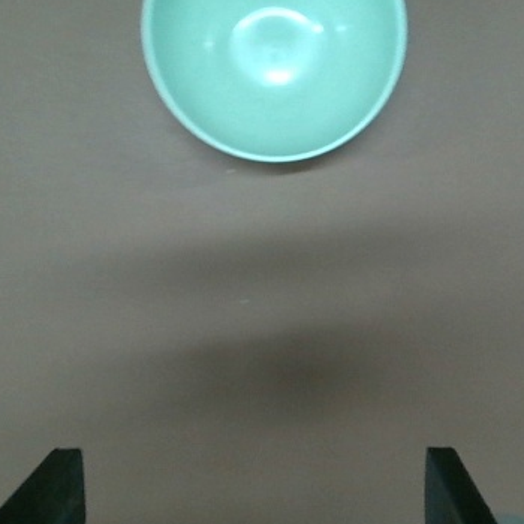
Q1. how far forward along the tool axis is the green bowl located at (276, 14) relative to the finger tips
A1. approximately 7.5 inches

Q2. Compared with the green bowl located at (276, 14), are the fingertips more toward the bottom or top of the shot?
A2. bottom

